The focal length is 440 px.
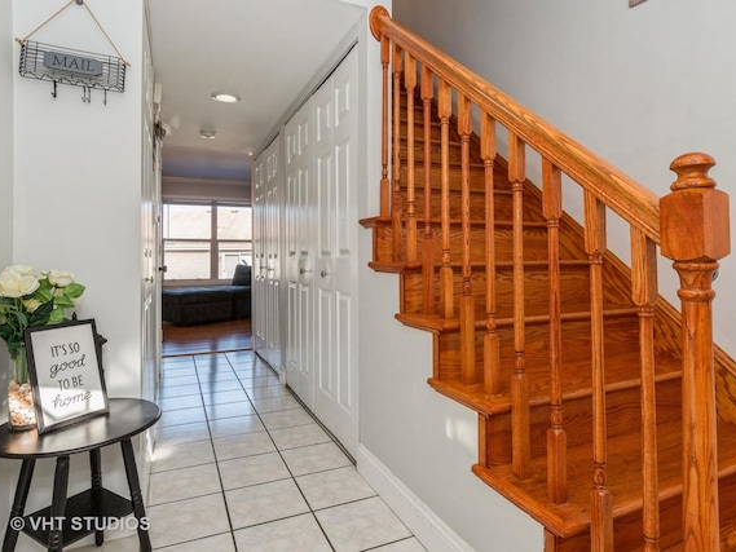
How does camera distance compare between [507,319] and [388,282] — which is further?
[388,282]

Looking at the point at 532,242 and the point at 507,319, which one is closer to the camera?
the point at 507,319

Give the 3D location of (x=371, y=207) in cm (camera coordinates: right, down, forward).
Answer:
(2, -32, 207)

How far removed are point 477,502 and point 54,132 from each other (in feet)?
6.02

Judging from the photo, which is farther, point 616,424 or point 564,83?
point 564,83

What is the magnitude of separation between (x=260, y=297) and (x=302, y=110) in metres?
2.08

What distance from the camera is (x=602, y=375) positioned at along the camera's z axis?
92cm

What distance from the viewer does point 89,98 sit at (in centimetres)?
158

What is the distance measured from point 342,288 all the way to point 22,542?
1.57 meters

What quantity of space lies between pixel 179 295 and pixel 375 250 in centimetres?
566

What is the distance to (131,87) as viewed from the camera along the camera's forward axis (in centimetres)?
163

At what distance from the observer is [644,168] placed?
5.99ft

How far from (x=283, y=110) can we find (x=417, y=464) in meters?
2.76

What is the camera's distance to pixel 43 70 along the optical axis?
151 centimetres

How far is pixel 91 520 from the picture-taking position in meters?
1.41

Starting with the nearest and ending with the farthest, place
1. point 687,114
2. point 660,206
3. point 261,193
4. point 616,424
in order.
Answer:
point 660,206, point 616,424, point 687,114, point 261,193

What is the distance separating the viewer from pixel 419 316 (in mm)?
1657

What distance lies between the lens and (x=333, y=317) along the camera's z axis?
252cm

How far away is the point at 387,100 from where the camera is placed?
2.02 meters

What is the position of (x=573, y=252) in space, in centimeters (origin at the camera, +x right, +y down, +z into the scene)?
(104, -12, 221)

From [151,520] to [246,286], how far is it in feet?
20.1

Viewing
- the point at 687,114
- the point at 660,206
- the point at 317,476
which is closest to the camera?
the point at 660,206

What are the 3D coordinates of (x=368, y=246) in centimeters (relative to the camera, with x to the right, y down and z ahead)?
(0, -14, 206)
